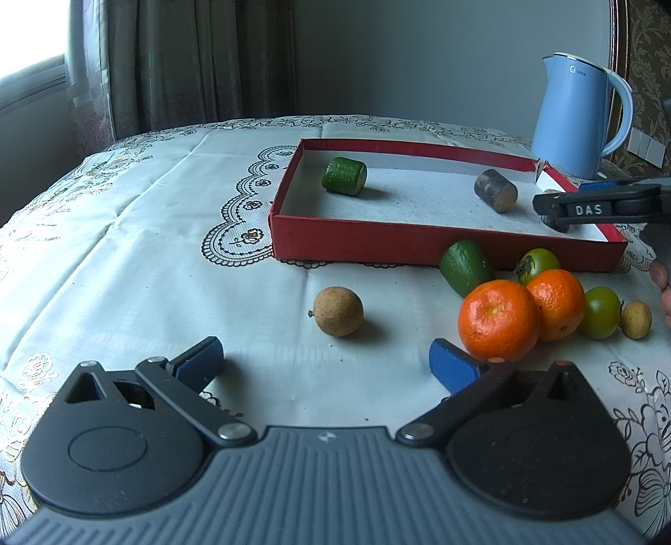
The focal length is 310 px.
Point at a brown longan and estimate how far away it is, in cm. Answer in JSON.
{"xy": [337, 310], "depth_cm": 15.1}
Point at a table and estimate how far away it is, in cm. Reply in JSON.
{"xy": [147, 272], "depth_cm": 20.0}
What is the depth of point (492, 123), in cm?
99.5
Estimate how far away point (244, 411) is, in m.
0.125
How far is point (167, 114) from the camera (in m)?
0.674
